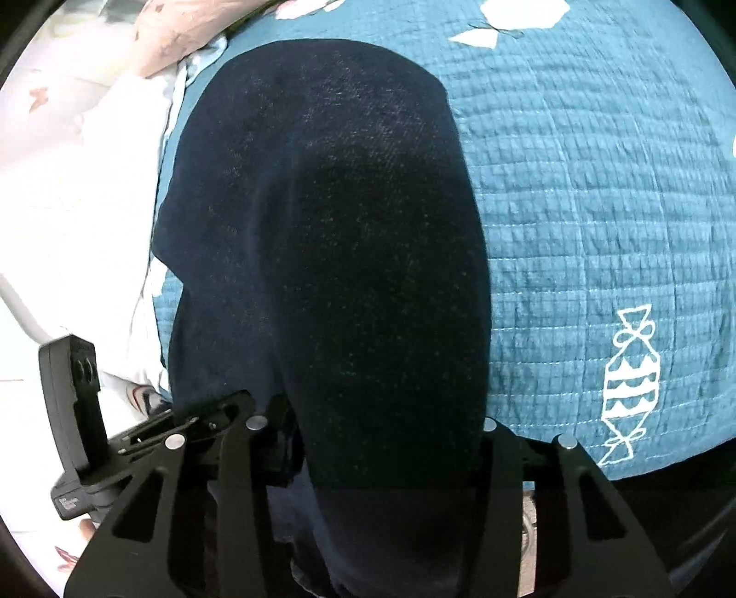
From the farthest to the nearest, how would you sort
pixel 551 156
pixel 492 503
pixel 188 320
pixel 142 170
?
1. pixel 142 170
2. pixel 188 320
3. pixel 551 156
4. pixel 492 503

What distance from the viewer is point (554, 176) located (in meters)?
0.132

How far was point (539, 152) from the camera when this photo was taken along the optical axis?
0.440 ft

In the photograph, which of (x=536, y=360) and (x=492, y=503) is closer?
(x=492, y=503)

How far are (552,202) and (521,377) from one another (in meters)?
0.110

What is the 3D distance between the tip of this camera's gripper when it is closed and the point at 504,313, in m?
0.091

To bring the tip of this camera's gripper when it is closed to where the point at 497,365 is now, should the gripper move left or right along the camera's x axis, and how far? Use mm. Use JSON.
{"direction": "right", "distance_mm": 81}

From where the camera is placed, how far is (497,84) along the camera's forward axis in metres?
0.138

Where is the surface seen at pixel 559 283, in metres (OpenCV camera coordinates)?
(0.114, -0.009, 0.138)

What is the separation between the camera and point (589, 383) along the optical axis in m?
0.131

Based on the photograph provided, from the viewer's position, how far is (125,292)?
0.365 m

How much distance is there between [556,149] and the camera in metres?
0.128

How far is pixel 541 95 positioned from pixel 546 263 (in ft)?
0.385

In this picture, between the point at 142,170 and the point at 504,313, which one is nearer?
the point at 504,313

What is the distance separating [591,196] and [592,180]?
0.036 ft

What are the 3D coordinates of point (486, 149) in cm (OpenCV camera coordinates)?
(7.6, -9.5, 15.0)

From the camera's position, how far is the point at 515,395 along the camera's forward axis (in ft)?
0.511

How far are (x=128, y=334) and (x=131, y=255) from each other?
13.9 centimetres

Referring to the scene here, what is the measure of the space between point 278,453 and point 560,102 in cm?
23.8

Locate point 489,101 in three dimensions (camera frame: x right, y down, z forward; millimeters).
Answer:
(83, -133, 143)

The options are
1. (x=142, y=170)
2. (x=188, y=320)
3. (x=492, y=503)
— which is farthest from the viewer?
(x=142, y=170)

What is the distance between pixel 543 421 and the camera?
0.147 metres

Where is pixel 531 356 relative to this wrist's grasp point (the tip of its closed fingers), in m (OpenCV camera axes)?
(0.101, 0.000, 0.021)

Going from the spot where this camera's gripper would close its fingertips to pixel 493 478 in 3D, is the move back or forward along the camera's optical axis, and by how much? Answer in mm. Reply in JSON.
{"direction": "back", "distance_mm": 75}

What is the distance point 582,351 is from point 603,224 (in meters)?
0.079

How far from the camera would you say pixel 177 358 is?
0.183 metres
